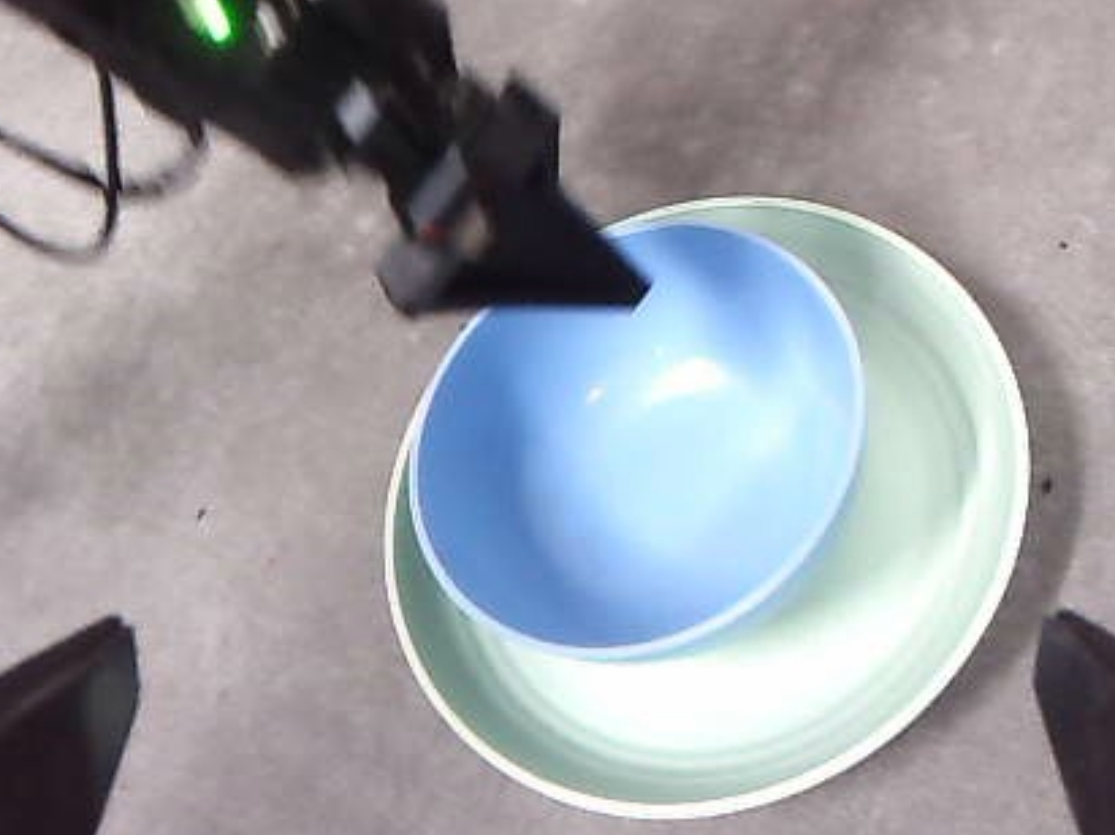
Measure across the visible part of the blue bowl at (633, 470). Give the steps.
Physical size ≈ 13.5 cm
Opposite edges: (437, 576), (845, 318)
Size in pixels = √((845 - 437)² + (576 - 318)²) = 483 px
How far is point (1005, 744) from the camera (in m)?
0.32
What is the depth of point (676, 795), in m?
0.33
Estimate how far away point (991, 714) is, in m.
0.33
